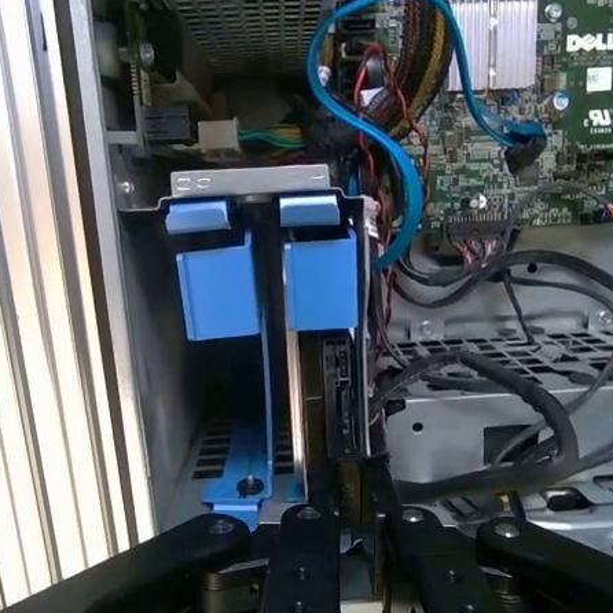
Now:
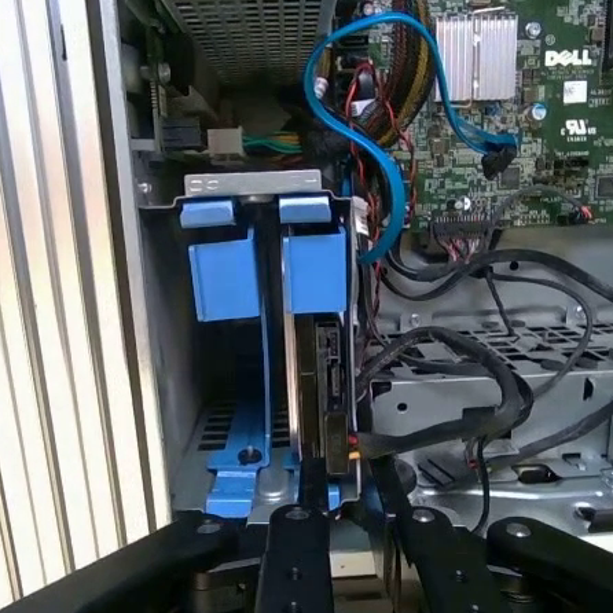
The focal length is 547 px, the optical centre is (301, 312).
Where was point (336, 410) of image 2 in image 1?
[345, 435]
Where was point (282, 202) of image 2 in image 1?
[283, 202]
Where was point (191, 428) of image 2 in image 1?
[184, 455]
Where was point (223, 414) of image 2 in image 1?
[220, 436]
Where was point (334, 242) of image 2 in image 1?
[344, 248]
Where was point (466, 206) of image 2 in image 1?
[482, 205]
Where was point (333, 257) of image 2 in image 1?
[342, 265]
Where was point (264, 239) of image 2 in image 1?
[263, 245]
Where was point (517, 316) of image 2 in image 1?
[535, 322]
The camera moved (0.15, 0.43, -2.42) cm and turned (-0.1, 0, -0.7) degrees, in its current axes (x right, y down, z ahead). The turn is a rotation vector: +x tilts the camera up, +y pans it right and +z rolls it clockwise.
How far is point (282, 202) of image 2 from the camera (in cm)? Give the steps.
In image 1: (283, 202)
Lens distortion: small
Without the rotation = (283, 202) rotated by (0.1, 0, 0.7) degrees = (284, 201)
Shift in x = 284 - 282 = 2 px, too small to triangulate
Estimated depth ≈ 17.6 cm
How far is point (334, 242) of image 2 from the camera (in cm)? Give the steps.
In image 1: (344, 248)
Lens distortion: small
Without the rotation = (344, 248) rotated by (0.1, 0, 0.7) degrees = (345, 248)
Shift in x = 345 - 334 = 11 px
Pixels from centre = 345 - 301 = 44 px
Depth = (focal length · move right - pixels from centre · move ahead) / shift = (547 · 0.15 - 44 · (-2.42)) / 11 = (82.05 - (-106.48)) / 11 = 188.53 / 11 = 17.1 cm
